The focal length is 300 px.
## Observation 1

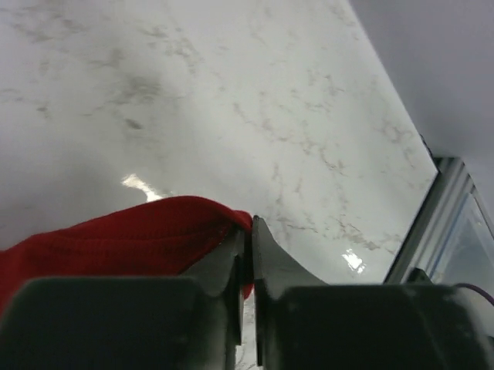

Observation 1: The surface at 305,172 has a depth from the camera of 32 cm.
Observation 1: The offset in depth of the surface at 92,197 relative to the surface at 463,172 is -30 cm.
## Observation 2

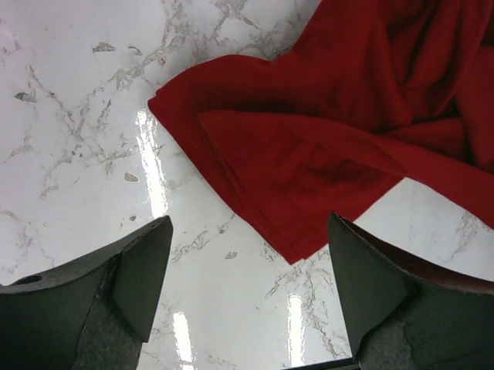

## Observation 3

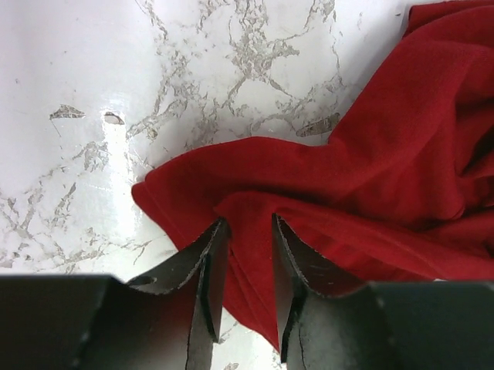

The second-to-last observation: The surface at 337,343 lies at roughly 31 cm from the camera.
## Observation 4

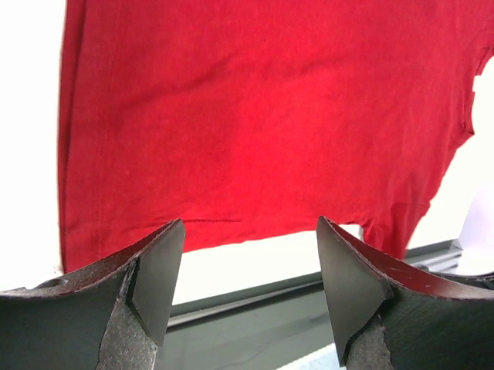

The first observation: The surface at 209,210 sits 15 cm from the camera.
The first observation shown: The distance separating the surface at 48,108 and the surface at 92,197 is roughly 6 cm.
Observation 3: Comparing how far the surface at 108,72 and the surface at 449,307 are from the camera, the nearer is the surface at 449,307.
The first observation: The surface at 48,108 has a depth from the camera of 19 cm.
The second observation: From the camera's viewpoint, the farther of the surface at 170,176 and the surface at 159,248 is the surface at 170,176.
